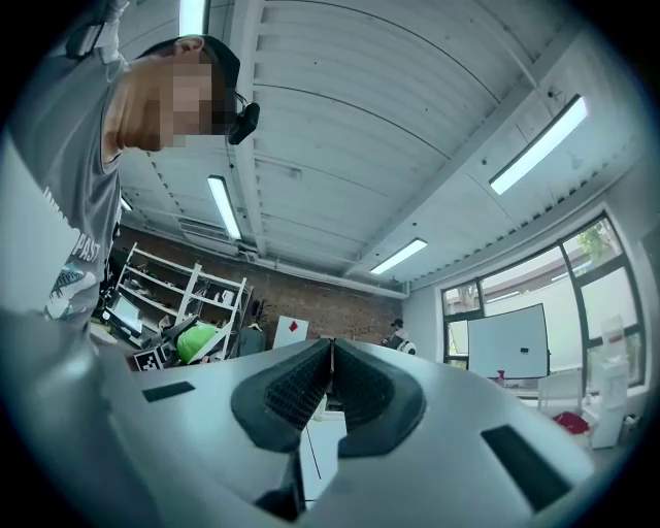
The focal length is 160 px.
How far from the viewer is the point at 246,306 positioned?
2.93 metres

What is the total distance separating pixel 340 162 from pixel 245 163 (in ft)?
3.21

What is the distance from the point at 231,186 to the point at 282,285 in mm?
2224

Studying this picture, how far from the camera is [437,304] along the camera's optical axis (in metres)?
3.00

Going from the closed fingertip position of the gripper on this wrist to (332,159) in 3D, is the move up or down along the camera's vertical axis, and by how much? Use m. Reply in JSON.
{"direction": "up", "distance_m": 1.086}

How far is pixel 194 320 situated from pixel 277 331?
247.8cm

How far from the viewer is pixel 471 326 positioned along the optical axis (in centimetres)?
180.8

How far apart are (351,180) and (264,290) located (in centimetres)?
277.7

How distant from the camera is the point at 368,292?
387.5cm

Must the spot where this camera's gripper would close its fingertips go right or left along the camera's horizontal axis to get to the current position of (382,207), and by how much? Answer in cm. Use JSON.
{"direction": "right", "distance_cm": 63.4}

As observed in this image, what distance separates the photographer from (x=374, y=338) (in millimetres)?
3450

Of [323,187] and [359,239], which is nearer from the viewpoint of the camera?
[323,187]

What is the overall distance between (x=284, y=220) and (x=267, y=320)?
6.753 feet

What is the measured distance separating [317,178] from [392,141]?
872 millimetres

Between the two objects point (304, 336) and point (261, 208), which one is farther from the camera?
point (304, 336)

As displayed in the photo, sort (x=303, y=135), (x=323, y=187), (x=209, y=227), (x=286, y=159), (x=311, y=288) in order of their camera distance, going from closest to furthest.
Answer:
(x=303, y=135), (x=286, y=159), (x=323, y=187), (x=209, y=227), (x=311, y=288)

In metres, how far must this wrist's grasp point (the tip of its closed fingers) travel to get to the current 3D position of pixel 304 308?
3.40

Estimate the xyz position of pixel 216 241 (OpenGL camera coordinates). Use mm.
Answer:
(-2373, 429, -2732)

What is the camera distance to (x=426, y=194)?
138.9 centimetres

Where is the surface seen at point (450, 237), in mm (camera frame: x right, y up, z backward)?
(1825, 391, -2070)

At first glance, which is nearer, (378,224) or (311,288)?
(378,224)

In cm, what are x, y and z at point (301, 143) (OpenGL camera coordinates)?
(-29.5, 114.0, -126.5)

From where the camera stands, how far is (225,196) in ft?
4.88

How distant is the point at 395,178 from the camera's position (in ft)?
4.79

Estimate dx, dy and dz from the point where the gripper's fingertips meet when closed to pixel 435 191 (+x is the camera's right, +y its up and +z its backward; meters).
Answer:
(0.996, 0.740, -1.152)

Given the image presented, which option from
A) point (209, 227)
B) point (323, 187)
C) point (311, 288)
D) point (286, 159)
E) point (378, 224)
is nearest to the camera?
point (286, 159)

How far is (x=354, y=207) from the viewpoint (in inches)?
76.45
